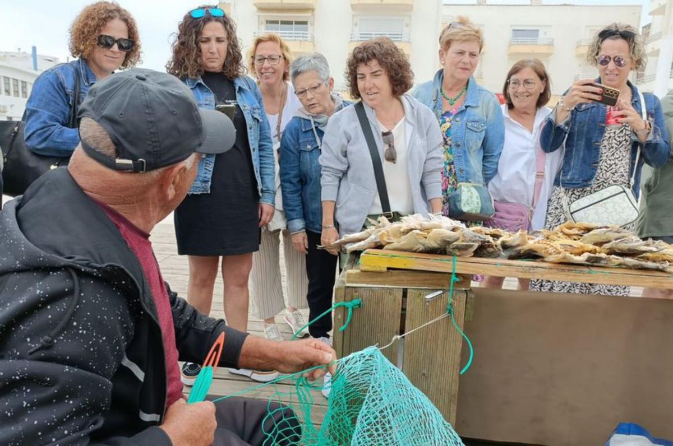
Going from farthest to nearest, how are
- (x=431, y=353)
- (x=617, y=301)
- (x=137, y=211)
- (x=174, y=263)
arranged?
(x=174, y=263) > (x=617, y=301) > (x=431, y=353) > (x=137, y=211)

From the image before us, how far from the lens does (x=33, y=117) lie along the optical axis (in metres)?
2.53

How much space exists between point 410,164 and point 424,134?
0.20m

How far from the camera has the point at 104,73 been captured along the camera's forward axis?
2.82 meters

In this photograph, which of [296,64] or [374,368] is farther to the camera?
[296,64]

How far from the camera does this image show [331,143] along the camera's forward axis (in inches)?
106

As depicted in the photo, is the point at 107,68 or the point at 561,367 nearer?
the point at 561,367

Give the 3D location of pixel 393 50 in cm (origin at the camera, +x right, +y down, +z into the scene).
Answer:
(29, -88, 269)

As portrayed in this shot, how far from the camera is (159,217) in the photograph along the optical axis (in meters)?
1.26

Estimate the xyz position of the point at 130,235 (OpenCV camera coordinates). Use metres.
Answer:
(-0.46, 0.03, 1.17)

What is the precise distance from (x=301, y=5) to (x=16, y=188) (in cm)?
2870

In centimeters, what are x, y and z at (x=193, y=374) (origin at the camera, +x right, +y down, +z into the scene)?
(-76, 81, 282)

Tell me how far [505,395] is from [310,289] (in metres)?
1.34

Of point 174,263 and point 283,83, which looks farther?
point 174,263

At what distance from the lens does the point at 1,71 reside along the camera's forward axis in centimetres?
3014

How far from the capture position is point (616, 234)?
1.73 meters

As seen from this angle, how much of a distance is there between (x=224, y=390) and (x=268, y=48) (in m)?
2.09

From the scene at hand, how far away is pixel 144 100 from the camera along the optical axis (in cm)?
112

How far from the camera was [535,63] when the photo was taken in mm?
3279

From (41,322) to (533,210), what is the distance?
285cm

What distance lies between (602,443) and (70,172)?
7.20ft

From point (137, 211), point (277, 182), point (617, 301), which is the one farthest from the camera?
point (277, 182)

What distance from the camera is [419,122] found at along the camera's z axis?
2.71m
